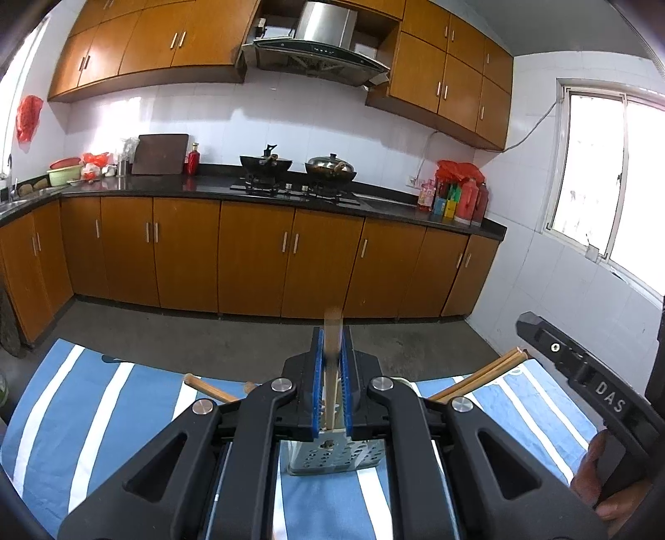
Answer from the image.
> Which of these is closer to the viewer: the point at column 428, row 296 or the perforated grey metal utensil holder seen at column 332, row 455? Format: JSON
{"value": "perforated grey metal utensil holder seen at column 332, row 455"}
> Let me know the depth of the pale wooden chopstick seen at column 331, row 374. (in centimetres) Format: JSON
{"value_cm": 10.8}
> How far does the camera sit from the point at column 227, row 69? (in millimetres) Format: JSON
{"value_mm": 1062}
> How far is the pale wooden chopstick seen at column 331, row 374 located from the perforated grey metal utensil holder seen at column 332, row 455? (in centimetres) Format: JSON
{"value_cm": 20.8}
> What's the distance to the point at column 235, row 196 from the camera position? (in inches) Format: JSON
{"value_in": 45.3}
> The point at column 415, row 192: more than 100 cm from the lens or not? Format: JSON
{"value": true}
